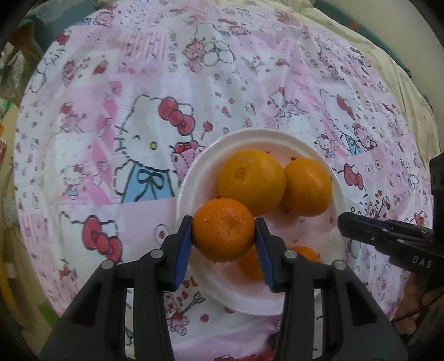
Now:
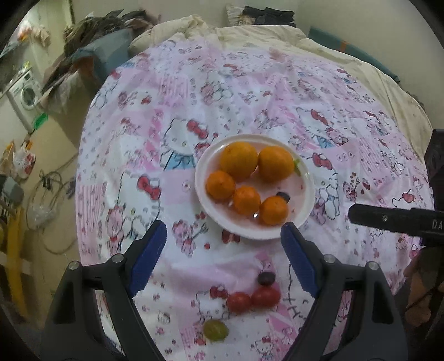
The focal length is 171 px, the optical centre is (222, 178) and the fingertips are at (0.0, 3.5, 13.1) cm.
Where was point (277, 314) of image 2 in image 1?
out of view
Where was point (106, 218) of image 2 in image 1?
[59, 281]
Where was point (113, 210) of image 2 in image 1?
[63, 273]
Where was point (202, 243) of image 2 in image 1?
[198, 316]
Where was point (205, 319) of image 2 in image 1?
out of view
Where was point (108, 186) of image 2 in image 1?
[49, 228]
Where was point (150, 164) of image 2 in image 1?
[99, 192]
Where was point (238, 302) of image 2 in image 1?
out of view
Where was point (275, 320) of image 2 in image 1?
out of view
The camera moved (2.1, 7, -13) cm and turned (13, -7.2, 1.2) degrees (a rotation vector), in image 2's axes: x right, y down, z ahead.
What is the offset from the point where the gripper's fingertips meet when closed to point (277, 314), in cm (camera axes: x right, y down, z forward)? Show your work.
In image 1: out of view, so can't triangulate
Depth by eye ~ 16.6 cm
Right of the camera ~ 7.3 cm
Down from the camera ~ 18.1 cm
Offset = (right, down, depth) - fingertips = (7.3, 18.1, 16.6) - (0.0, 3.5, 13.1) = (7.3, 14.6, 3.5) cm
Between the fingers? no
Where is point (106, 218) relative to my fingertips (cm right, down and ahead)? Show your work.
In image 1: (59, 281)
Lens distortion: too large to triangulate
Depth by eye ~ 21.3 cm
Right of the camera ~ -17.9 cm
Down from the camera ~ 6.2 cm
Offset = (right, down, depth) - fingertips = (-17.9, 6.2, 21.3) - (0.0, 3.5, 13.1) = (-17.9, 2.7, 8.2) cm
Between the fingers? no
